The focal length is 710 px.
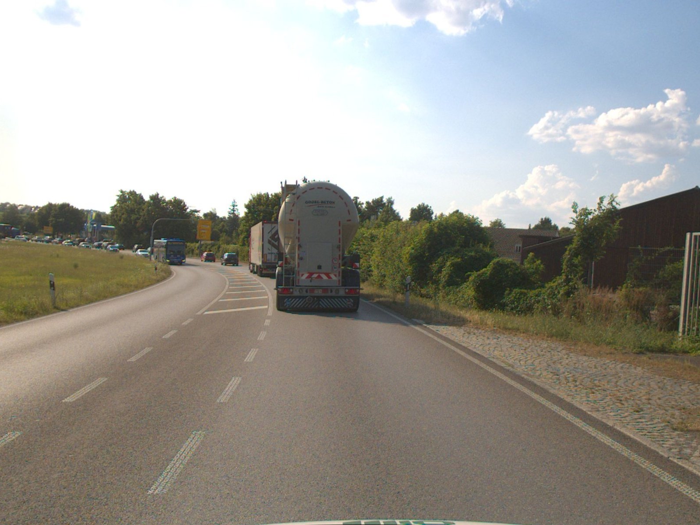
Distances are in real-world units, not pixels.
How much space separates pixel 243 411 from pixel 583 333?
11123 millimetres

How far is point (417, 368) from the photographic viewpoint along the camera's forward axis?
33.5ft

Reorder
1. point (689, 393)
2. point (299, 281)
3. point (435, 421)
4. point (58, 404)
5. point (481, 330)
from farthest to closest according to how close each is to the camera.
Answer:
1. point (299, 281)
2. point (481, 330)
3. point (689, 393)
4. point (58, 404)
5. point (435, 421)

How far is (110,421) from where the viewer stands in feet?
22.2

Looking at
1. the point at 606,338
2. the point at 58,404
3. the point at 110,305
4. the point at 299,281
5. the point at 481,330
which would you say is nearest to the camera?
the point at 58,404

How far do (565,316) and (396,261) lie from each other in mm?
13870

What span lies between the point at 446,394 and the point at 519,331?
8691 millimetres

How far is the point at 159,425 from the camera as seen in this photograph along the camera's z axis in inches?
257

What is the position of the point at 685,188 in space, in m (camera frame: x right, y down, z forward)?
(22.44, -4.70, 46.84)

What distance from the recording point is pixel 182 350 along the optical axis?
11.9 meters

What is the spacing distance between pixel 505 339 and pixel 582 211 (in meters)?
6.48

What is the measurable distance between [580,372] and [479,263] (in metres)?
17.9

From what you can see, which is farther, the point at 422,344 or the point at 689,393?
the point at 422,344

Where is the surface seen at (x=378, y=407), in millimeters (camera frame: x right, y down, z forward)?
(304, 1456, 7442)

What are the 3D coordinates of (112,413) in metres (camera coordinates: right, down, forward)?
(-2.34, 1.42, 7.02)

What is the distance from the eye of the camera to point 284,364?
10.4m

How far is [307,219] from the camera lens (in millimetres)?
20903

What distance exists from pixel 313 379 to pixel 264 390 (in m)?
0.88

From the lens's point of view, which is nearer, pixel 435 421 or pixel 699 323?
pixel 435 421

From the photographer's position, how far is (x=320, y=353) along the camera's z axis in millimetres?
11730

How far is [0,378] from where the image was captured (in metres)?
9.03

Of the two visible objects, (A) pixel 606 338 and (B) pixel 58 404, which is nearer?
(B) pixel 58 404

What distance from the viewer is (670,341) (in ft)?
53.3
